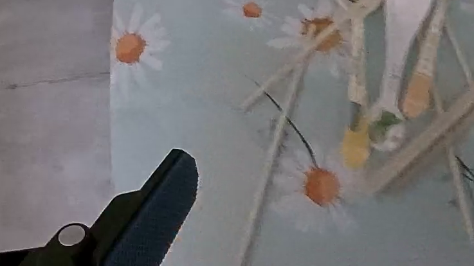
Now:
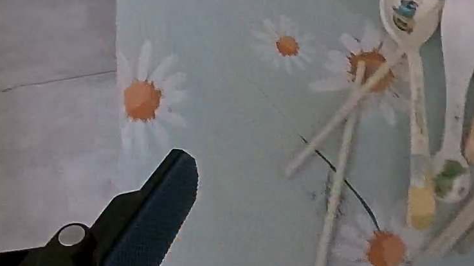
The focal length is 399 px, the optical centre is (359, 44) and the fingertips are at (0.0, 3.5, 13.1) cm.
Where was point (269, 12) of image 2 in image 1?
out of view
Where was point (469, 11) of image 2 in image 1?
out of view
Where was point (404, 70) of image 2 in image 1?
[349, 33]
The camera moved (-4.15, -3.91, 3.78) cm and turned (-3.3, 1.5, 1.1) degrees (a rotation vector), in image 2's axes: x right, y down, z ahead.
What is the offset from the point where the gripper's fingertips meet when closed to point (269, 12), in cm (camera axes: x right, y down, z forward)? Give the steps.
Match in image 1: out of view, so can't triangulate
Depth by eye ≈ 23.9 cm
Right of the camera = (x − centre x) × depth ÷ focal length = (269 − 359) × 23.9 ÷ 399 = -5.4 cm
Down from the camera = (y − centre y) × depth ÷ focal length = (12 − 44) × 23.9 ÷ 399 = -1.9 cm
Offset = (right, down, depth) − fingertips = (-5.4, -1.9, 23.9) − (0.0, 3.5, 13.1) = (-5.4, -5.4, 10.8) cm
If I closed now, would that point be between the fingertips? no
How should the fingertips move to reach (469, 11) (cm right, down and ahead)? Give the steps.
Match in image 1: out of view, so can't triangulate
Depth by eye ≈ 25.0 cm
Right of the camera ≈ 7.1 cm
Down from the camera ≈ -2.1 cm
Offset = (right, down, depth) − fingertips = (7.1, -2.1, 25.0) − (0.0, 3.5, 13.1) = (7.1, -5.6, 11.9) cm
If I closed now, would that point be between the fingertips? no
